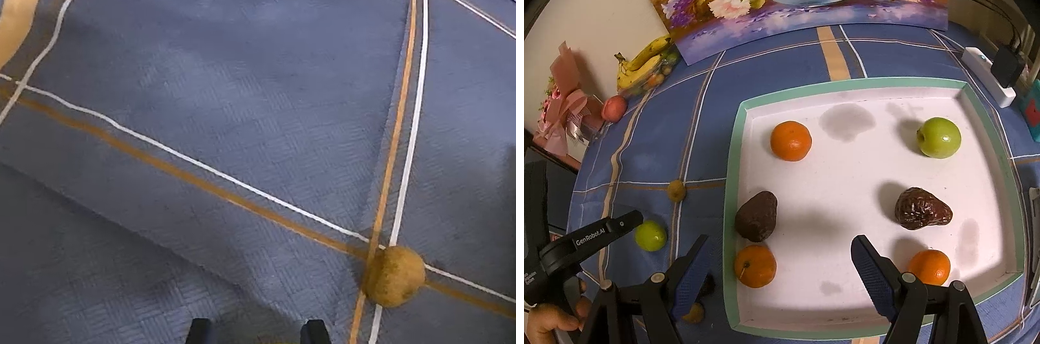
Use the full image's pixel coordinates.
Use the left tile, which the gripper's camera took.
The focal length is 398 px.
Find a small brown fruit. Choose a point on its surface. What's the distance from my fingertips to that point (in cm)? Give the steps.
Where the fingertips would meet: pixel (251, 328), depth ≈ 13.1 cm
Small brown fruit: pixel (393, 275), depth ≈ 15.1 cm
Forward = object depth - fingertip depth = 15.1 - 13.1 = 2.0 cm
Right of the fingertips ≈ 5.7 cm
Down from the fingertips ≈ -1.4 cm
Distance = √(forward² + right² + down²) = √(2.0² + 5.7² + (-1.4)²) = 6.2 cm
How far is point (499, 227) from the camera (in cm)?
19.0
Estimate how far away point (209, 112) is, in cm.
17.9
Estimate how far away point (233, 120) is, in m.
0.18
